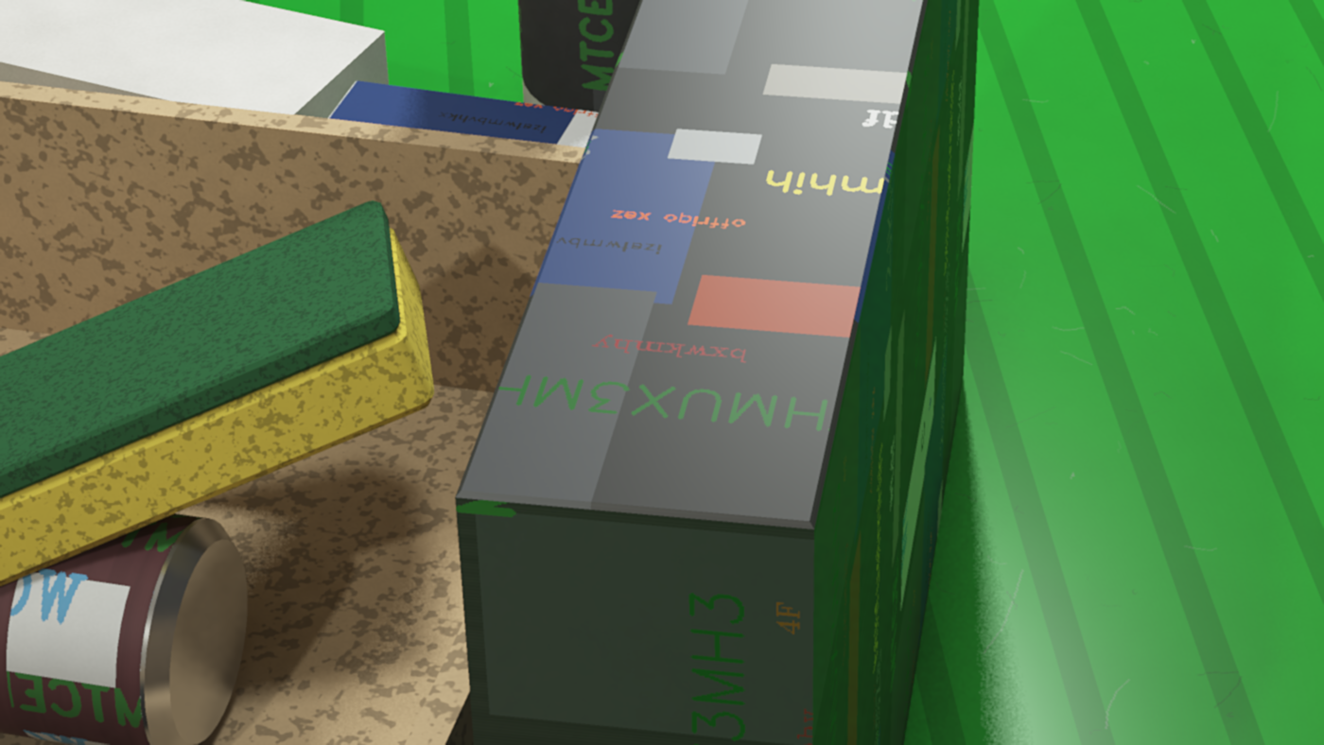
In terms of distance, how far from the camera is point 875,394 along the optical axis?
53.4cm

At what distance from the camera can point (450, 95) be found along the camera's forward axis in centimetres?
78.7

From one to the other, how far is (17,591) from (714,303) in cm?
22.3

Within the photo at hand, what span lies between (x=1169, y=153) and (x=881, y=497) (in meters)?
0.35

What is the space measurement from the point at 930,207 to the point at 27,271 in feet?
0.93

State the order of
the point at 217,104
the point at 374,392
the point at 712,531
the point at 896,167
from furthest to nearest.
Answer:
1. the point at 217,104
2. the point at 374,392
3. the point at 896,167
4. the point at 712,531

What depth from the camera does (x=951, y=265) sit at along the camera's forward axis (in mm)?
714

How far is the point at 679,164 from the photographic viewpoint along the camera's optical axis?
531 millimetres

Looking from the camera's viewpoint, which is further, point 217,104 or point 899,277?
point 217,104

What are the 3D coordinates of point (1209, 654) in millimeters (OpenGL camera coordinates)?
(125, -65, -707)

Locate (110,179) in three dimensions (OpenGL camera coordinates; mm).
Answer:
(-140, 49, -785)

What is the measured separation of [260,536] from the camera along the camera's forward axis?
0.75 meters

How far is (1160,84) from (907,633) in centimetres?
30.7

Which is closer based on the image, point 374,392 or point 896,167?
point 896,167

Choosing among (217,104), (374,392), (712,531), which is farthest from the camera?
(217,104)

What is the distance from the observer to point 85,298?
2.654 ft

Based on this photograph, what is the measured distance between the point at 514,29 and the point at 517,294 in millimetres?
203

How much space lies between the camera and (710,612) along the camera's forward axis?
1.511 ft

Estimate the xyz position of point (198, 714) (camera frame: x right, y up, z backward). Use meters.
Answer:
(-0.101, -0.074, -0.671)

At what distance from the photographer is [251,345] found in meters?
0.65

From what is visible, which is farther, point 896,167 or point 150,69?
point 150,69

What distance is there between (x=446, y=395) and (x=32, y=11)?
17.2 cm

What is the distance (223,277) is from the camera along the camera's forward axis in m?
0.70
